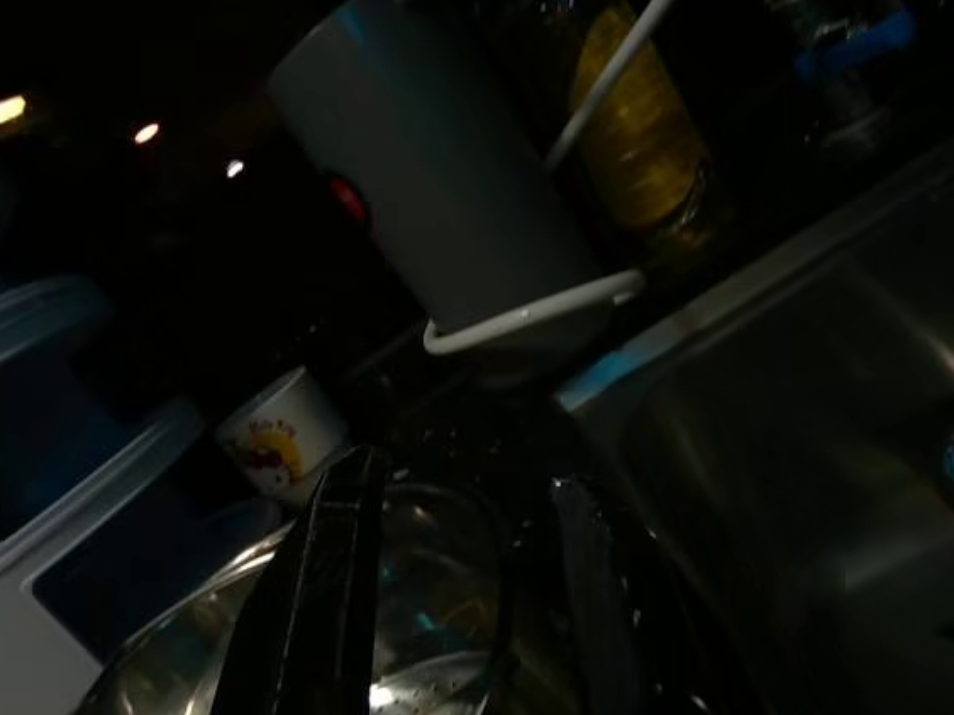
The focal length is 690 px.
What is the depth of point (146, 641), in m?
0.202
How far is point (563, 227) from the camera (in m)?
0.437
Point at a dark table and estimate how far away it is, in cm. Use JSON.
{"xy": [546, 419], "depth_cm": 43.0}
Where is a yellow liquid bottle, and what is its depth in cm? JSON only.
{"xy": [636, 127], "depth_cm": 47.0}
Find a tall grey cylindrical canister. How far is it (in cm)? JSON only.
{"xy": [439, 163], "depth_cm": 40.5}
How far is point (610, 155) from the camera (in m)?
0.479
